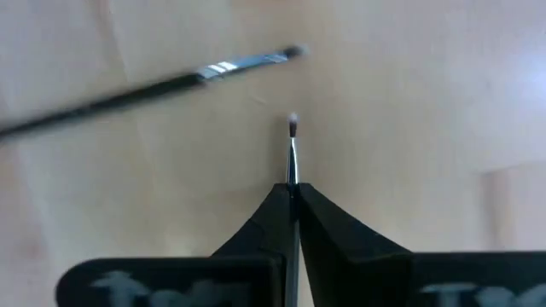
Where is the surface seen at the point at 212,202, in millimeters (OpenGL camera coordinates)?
(-23, -20, -109)

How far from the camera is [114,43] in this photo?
0.100 m

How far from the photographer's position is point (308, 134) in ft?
0.352

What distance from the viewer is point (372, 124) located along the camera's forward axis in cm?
10.8

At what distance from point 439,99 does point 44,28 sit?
5.90 inches

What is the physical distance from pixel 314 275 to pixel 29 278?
113mm

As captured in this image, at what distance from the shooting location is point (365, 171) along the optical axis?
11.0 centimetres

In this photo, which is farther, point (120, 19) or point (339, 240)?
point (120, 19)

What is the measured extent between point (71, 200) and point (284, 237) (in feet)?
0.295

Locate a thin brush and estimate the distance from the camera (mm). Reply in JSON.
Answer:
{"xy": [292, 145], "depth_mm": 107}

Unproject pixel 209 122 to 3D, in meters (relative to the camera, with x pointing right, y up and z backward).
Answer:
(-0.023, 0.011, -0.105)

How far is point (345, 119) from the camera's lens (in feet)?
0.352

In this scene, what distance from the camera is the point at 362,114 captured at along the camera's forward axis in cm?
10.7

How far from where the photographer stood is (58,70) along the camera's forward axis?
10.1 centimetres

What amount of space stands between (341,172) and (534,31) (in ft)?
0.302

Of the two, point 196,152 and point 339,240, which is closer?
point 339,240

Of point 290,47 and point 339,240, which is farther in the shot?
point 290,47

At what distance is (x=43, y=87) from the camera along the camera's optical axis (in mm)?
101
